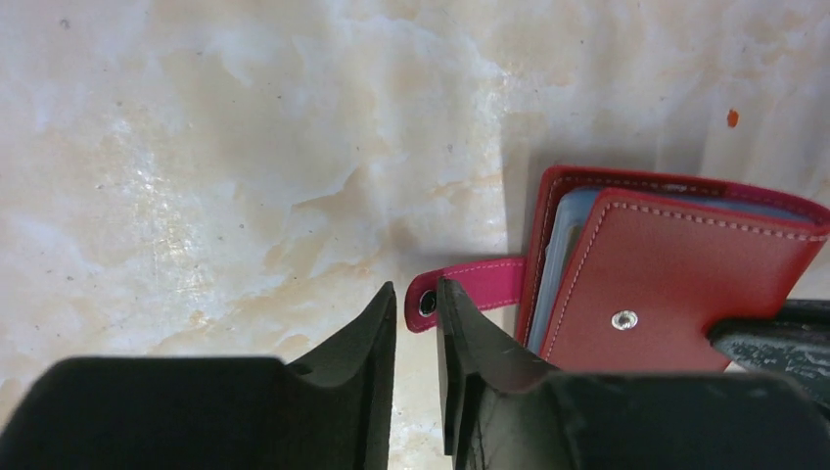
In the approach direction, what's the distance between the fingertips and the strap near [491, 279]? Still 0.6 inches.
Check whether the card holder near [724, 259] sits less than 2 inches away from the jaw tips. no
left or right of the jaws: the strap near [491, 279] Easy: right.
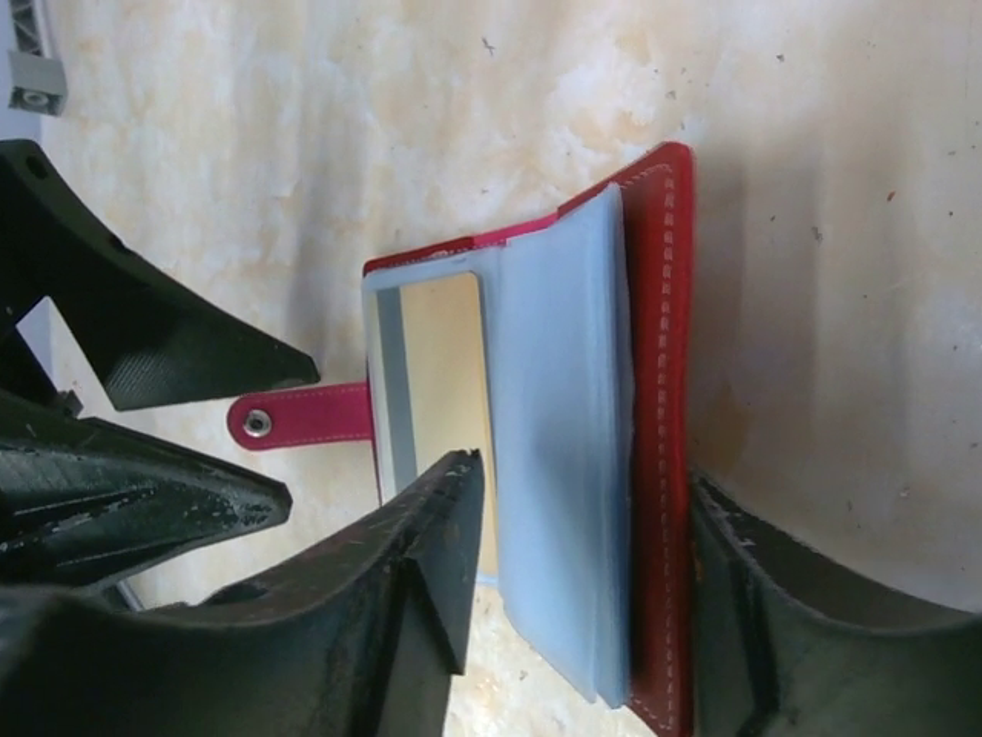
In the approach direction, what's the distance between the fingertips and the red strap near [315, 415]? Still 2.2 inches.
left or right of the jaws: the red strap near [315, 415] Easy: left.
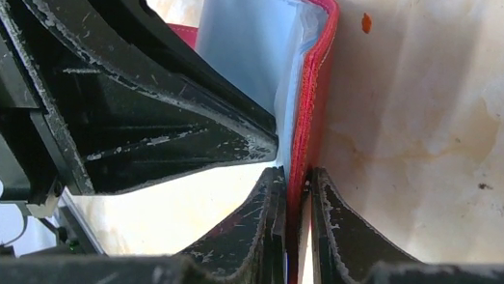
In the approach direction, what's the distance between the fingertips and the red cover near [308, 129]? Still 0.3 inches.
